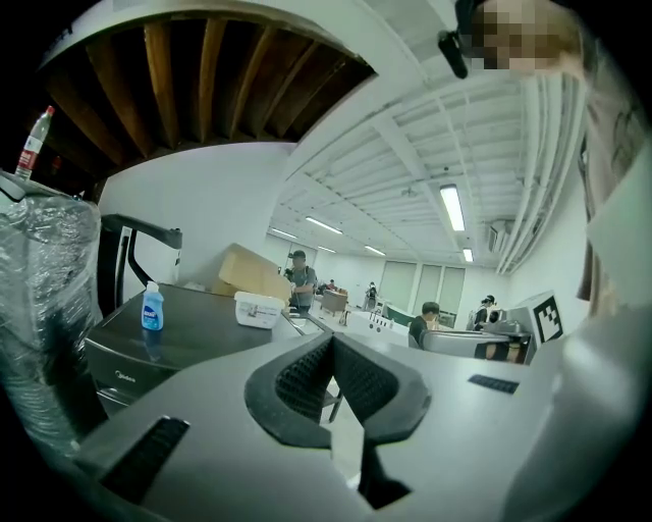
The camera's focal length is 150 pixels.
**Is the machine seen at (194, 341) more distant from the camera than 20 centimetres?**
Yes.

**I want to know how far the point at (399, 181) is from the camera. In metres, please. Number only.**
2.020

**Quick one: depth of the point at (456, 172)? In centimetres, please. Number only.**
138.9

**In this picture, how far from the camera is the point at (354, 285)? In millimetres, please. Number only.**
5484

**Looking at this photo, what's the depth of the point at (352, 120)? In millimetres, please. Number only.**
1054

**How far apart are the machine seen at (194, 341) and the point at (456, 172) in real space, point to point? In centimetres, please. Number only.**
250.2

